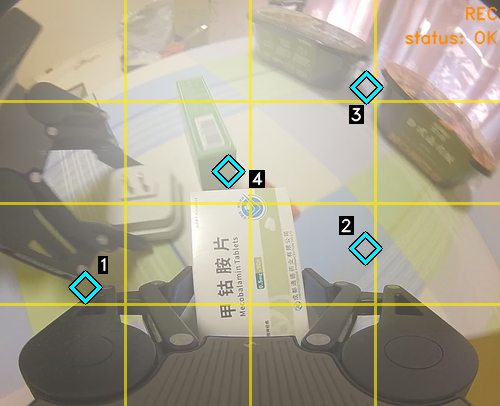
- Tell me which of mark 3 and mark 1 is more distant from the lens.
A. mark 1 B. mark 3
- B. mark 3
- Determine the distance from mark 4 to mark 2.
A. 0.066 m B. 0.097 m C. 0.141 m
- C. 0.141 m
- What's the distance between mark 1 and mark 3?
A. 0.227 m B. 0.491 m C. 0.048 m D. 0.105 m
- B. 0.491 m
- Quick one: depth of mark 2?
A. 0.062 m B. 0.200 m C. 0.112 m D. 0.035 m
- B. 0.200 m
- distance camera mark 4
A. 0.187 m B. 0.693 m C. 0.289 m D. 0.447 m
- A. 0.187 m
